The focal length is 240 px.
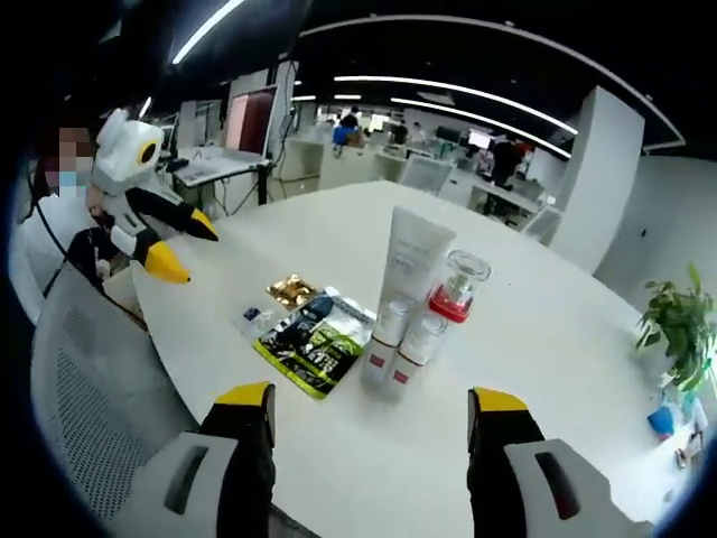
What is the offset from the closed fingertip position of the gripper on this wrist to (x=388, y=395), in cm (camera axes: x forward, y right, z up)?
(12.1, 0.6, -7.8)

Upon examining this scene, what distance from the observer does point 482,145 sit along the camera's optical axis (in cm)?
352.0

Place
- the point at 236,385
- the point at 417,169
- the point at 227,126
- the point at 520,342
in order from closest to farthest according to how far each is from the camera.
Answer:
the point at 236,385
the point at 520,342
the point at 227,126
the point at 417,169

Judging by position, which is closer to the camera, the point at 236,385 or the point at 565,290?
the point at 236,385

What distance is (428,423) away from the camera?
0.22 m

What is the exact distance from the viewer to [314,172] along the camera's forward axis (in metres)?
3.54

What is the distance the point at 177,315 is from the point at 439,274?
365 millimetres

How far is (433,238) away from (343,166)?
2982 millimetres

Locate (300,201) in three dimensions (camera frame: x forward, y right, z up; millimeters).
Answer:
(716, -234, 252)

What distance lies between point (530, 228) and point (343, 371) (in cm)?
189.5

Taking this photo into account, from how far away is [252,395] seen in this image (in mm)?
88

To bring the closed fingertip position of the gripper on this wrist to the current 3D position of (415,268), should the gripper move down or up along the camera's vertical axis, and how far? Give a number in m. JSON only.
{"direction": "up", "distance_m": 0.064}

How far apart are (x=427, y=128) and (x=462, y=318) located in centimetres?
492.5

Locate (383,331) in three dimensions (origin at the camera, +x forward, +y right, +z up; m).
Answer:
(0.204, 0.010, -0.046)

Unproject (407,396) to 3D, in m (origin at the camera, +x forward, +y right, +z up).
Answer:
(0.251, 0.040, -0.138)

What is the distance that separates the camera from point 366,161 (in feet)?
8.44

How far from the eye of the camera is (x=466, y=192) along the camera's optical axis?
2232 millimetres

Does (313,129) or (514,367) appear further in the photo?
(313,129)

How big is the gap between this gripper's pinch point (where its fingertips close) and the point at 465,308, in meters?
0.10

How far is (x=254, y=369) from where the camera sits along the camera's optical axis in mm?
240

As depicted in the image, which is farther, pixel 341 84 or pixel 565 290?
pixel 341 84

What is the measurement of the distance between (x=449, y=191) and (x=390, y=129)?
106.48 inches

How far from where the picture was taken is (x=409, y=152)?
2.54 meters

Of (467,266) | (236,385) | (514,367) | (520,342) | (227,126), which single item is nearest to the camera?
(467,266)

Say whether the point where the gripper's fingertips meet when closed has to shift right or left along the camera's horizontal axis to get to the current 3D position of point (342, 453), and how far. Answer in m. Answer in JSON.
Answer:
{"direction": "left", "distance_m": 0.041}

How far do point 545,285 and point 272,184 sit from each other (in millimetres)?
3898

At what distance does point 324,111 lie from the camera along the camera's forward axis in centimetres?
407.3
